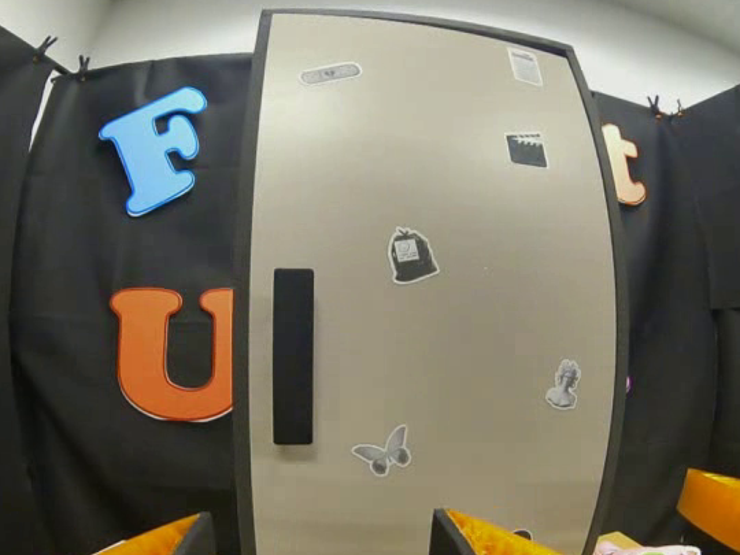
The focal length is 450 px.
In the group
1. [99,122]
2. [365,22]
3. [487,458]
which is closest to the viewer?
[487,458]

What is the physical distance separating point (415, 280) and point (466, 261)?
50mm

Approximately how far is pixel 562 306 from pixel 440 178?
17.1 centimetres

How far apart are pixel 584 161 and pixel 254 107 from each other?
334 mm

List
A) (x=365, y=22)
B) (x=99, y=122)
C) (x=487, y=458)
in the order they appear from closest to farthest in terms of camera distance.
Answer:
1. (x=487, y=458)
2. (x=365, y=22)
3. (x=99, y=122)

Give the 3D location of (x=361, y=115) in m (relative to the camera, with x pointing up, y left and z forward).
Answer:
(0.171, 0.006, 0.383)

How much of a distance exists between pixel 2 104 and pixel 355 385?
1.022 metres

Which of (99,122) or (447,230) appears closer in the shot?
(447,230)

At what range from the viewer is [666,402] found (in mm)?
898

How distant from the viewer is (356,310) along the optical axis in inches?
13.80

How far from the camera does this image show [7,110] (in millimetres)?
669

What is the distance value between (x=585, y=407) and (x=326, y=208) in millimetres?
315

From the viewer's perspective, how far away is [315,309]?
0.346 metres

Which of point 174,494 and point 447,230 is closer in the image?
point 447,230

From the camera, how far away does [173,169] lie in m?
0.868

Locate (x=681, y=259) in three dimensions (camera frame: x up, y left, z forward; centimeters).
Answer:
(8.5, -85.7, 98.7)

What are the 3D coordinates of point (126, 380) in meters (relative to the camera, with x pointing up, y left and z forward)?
(-0.219, 0.475, 0.739)

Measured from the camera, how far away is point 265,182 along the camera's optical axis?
36.1 centimetres

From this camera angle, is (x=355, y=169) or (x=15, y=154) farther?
(x=15, y=154)

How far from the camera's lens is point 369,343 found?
34.8 cm

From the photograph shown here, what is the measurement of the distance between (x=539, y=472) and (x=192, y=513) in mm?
699

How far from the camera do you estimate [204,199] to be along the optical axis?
0.861 metres

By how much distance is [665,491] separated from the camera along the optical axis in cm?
85.2
